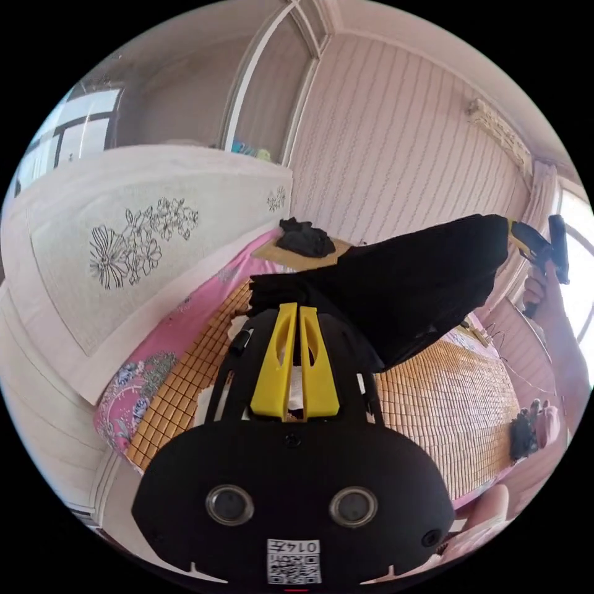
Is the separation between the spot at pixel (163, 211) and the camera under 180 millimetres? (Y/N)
N
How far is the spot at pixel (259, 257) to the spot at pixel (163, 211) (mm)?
about 564 millimetres
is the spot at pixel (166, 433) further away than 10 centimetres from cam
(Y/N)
Y
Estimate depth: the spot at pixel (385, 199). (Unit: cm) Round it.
about 125 centimetres
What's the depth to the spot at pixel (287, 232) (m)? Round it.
about 1.26 metres
